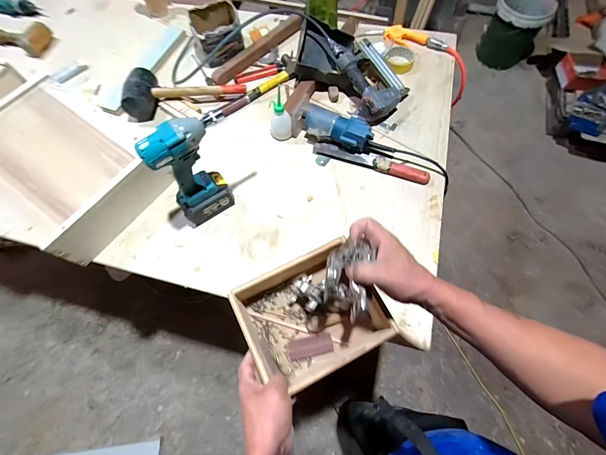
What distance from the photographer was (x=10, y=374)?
1342 mm

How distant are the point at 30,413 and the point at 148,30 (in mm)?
1669

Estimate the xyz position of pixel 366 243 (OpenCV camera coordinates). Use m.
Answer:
(0.092, 0.024, 0.432)

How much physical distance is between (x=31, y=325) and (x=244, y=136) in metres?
1.584

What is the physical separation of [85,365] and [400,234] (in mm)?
1508

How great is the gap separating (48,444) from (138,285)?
0.714m

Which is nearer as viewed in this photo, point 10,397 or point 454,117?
point 10,397

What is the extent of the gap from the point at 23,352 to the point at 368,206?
171.4 centimetres

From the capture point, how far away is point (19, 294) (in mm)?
1546

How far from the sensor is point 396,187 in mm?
773

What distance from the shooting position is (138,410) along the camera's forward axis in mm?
1267

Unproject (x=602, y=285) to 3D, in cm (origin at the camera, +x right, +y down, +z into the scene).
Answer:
(154.5, 29.8, 152.8)

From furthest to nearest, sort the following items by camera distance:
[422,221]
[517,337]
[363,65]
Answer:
[363,65] → [422,221] → [517,337]

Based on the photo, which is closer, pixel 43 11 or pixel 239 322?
pixel 239 322

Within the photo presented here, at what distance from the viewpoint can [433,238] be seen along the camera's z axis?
696 mm

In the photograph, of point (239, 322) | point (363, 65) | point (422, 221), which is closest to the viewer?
point (239, 322)

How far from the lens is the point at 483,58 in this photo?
2295mm

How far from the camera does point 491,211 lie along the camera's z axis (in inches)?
61.69

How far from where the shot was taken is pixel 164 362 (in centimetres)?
135.1

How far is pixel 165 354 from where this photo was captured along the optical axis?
1367mm

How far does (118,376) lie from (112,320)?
0.254 m

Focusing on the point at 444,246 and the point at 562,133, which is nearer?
the point at 444,246

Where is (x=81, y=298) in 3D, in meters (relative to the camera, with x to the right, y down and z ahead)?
(-1.163, 0.371, 1.557)
